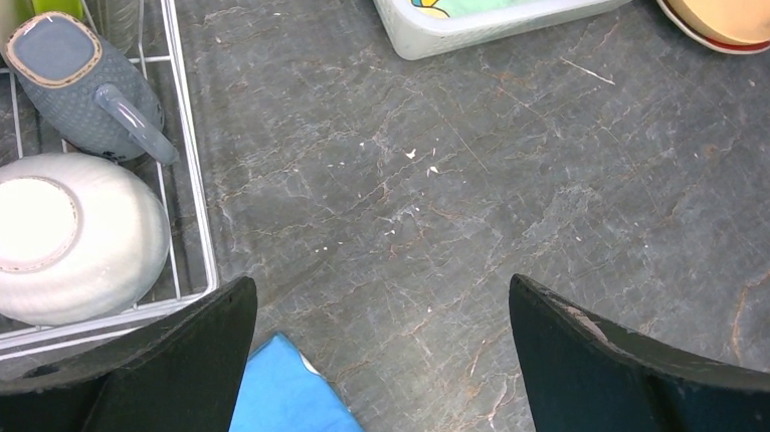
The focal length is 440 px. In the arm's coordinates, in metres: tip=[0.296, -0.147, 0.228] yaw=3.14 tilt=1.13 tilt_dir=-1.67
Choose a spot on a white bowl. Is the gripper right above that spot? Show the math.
White bowl: at (61, 227)
Going straight down, the gripper lands at: (328, 316)
Offset right in the picture ≈ -0.159 m
Offset up in the picture ≈ 0.044 m
Picture right, in the arm's axes = (cos(yaw), sin(yaw)) = (cos(3.14), sin(3.14)) = (-1.000, 0.002)
Picture up, in the arm's axes = (-sin(yaw), cos(yaw)) = (-0.002, -1.000)
Move = offset right × picture right + offset up × picture up = -0.159 × (-1.000, 0.002) + 0.044 × (-0.002, -1.000) = (0.159, -0.044) m
Target = tip + move = (0.296, -0.147) + (0.159, -0.044) = (0.455, -0.191) m
Length of the move = √(0.159² + (-0.044)²) = 0.165 m
Lined up (within 0.02 m)? 0.165 ≥ 0.02, so no
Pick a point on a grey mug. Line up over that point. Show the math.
Grey mug: at (85, 86)
Going straight down, the gripper lands at: (328, 316)
Offset right in the picture ≈ -0.149 m
Offset up in the picture ≈ 0.122 m
Picture right, in the arm's axes = (cos(yaw), sin(yaw)) = (cos(3.14), sin(3.14)) = (-1.000, 0.002)
Picture up, in the arm's axes = (-sin(yaw), cos(yaw)) = (-0.002, -1.000)
Move = offset right × picture right + offset up × picture up = -0.149 × (-1.000, 0.002) + 0.122 × (-0.002, -1.000) = (0.149, -0.122) m
Target = tip + move = (0.296, -0.147) + (0.149, -0.122) = (0.445, -0.269) m
Length of the move = √(0.149² + (-0.122)²) = 0.193 m
Lined up before moving (within 0.02 m)? 0.193 ≥ 0.02, so no
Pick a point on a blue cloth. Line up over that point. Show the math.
Blue cloth: at (296, 431)
Going straight down, the gripper lands at: (328, 316)
Offset right in the picture ≈ -0.023 m
Offset up in the picture ≈ -0.084 m
Picture right, in the arm's axes = (cos(yaw), sin(yaw)) = (cos(3.14), sin(3.14)) = (-1.000, 0.002)
Picture up, in the arm's axes = (-sin(yaw), cos(yaw)) = (-0.002, -1.000)
Move = offset right × picture right + offset up × picture up = -0.023 × (-1.000, 0.002) + (-0.084) × (-0.002, -1.000) = (0.023, 0.084) m
Target = tip + move = (0.296, -0.147) + (0.023, 0.084) = (0.319, -0.063) m
Length of the move = √(0.023² + 0.084²) = 0.087 m
Lined up before moving (within 0.02 m)? 0.087 ≥ 0.02, so no
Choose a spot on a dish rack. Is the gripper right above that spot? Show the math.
Dish rack: at (8, 340)
Going straight down, the gripper lands at: (328, 316)
Offset right in the picture ≈ -0.220 m
Offset up in the picture ≈ -0.017 m
Picture right, in the arm's axes = (cos(yaw), sin(yaw)) = (cos(3.14), sin(3.14)) = (-1.000, 0.002)
Picture up, in the arm's axes = (-sin(yaw), cos(yaw)) = (-0.002, -1.000)
Move = offset right × picture right + offset up × picture up = -0.220 × (-1.000, 0.002) + (-0.017) × (-0.002, -1.000) = (0.220, 0.017) m
Target = tip + move = (0.296, -0.147) + (0.220, 0.017) = (0.516, -0.130) m
Length of the move = √(0.220² + 0.017²) = 0.221 m
Lined up (within 0.02 m)? 0.221 ≥ 0.02, so no
